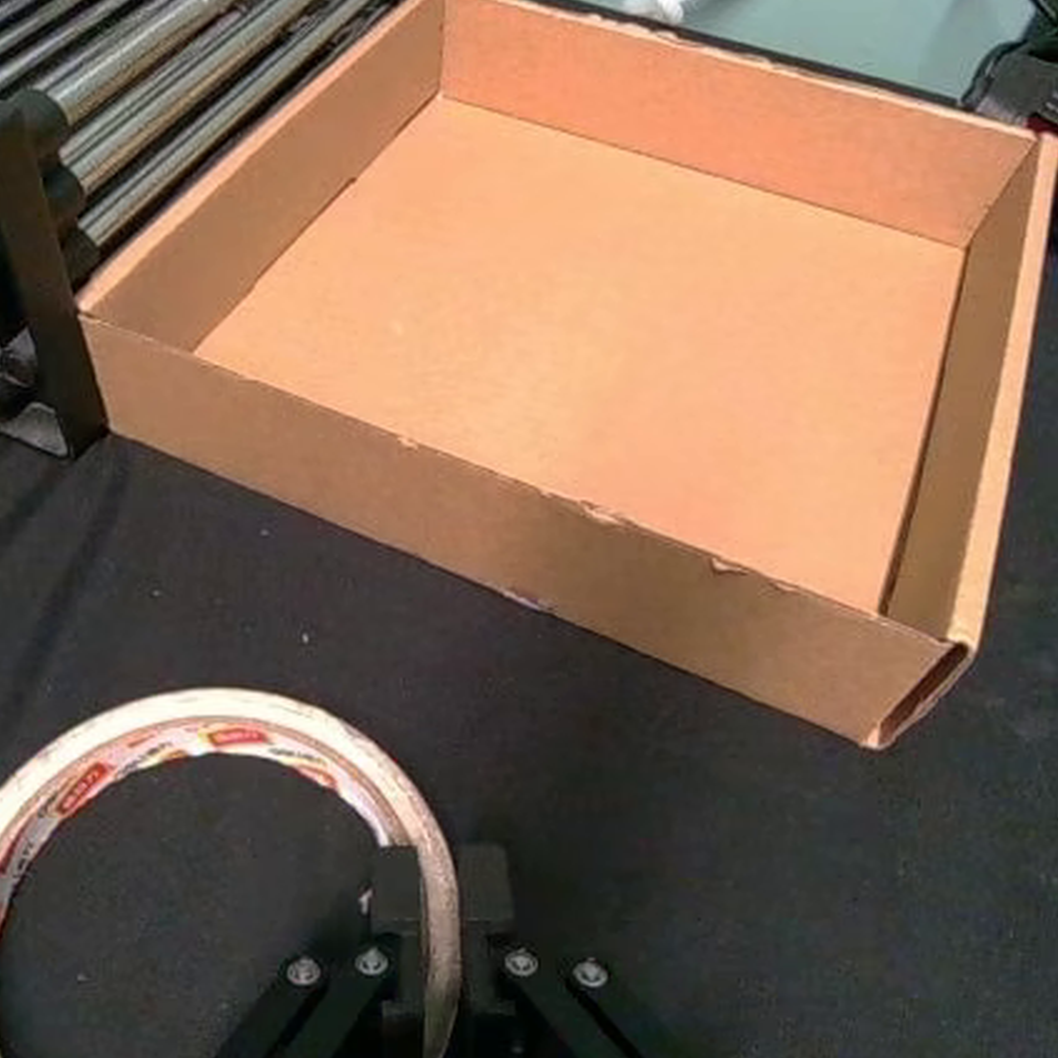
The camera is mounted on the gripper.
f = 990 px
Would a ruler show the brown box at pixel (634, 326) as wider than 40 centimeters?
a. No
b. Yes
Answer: a
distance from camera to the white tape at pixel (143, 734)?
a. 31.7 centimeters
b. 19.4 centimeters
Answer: b
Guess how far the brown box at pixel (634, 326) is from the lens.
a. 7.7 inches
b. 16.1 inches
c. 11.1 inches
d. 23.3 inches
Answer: c
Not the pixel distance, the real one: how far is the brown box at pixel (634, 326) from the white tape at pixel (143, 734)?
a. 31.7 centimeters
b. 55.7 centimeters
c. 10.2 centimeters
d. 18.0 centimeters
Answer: d
